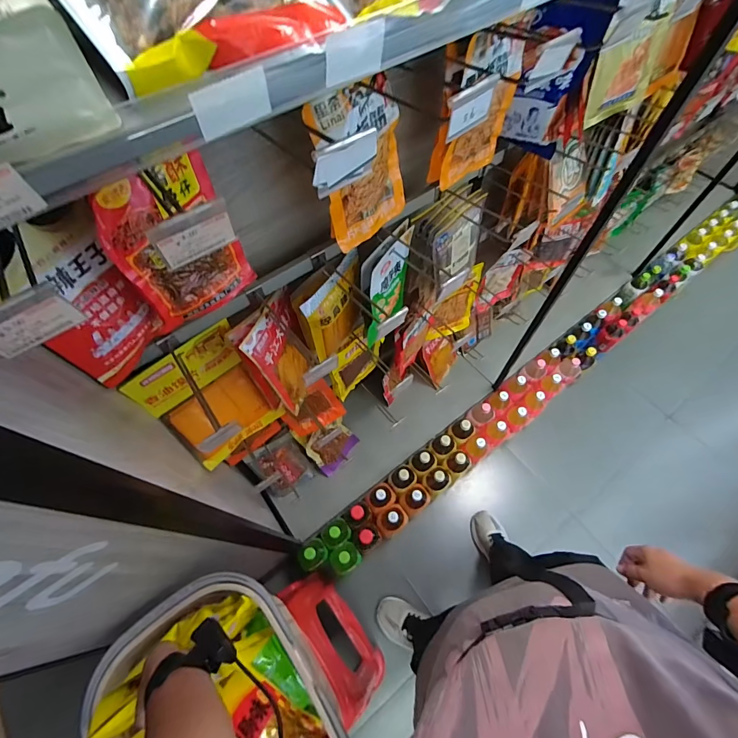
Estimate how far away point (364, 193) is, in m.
0.56
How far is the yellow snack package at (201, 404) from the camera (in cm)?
74.3
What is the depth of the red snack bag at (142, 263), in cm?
49.0
